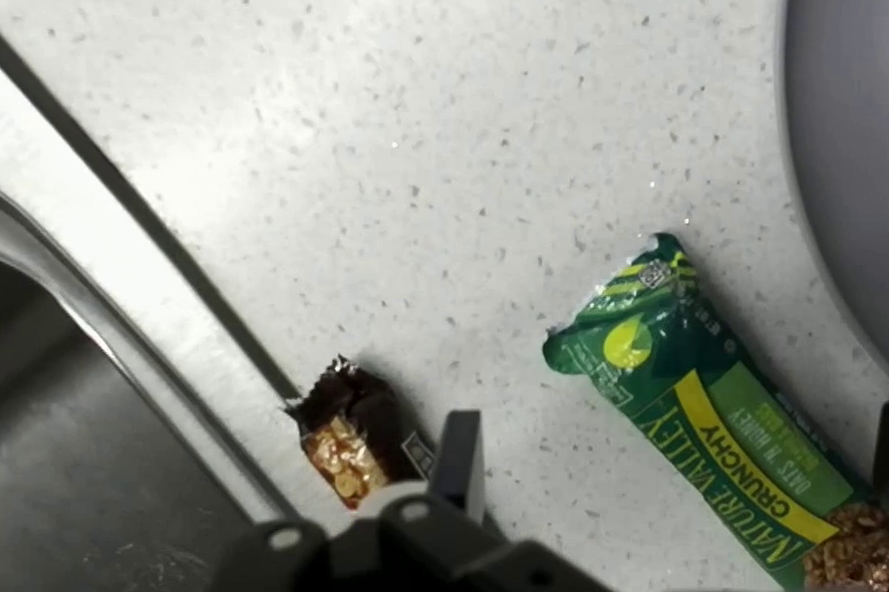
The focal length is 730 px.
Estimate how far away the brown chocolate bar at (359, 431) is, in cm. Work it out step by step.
Real size ~ 3.2 cm
Edges: (311, 463), (399, 406)
Apparent size = sqrt((399 - 311)**2 + (463 - 406)**2) = 105 px
Depth = focal length * real size / apparent size = 730 * 3.2 / 105 = 22.2 cm
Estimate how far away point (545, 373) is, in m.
0.235
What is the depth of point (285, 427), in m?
0.249
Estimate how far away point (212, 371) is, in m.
0.247
